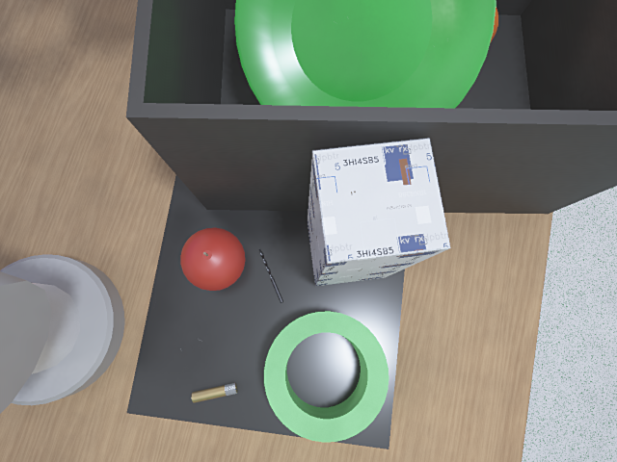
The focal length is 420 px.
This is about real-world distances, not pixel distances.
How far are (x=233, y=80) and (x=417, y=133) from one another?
0.297 meters

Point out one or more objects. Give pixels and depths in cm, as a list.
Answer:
- battery [214,393]: 41.5 cm
- box [373,211]: 25.6 cm

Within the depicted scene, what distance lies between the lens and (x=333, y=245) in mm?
251

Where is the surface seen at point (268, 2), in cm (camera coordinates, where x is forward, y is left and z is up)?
(35.8, 3.4, 19.5)

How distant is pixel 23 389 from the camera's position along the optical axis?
38.9 centimetres

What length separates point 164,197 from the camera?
1.524 feet

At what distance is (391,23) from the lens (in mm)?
353

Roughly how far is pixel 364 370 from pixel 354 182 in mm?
219

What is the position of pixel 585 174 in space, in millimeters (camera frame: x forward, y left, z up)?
(340, -224, 46)

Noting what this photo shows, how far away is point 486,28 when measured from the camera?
12.81 inches

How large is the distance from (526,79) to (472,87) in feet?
0.218

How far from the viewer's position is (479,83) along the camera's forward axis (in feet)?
1.628

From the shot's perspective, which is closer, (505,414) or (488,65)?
(505,414)

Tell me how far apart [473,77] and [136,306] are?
38.8 centimetres

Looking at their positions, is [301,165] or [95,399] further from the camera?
[95,399]

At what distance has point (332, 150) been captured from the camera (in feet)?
0.864

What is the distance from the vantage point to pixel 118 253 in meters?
0.451

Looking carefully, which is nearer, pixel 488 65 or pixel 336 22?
pixel 336 22
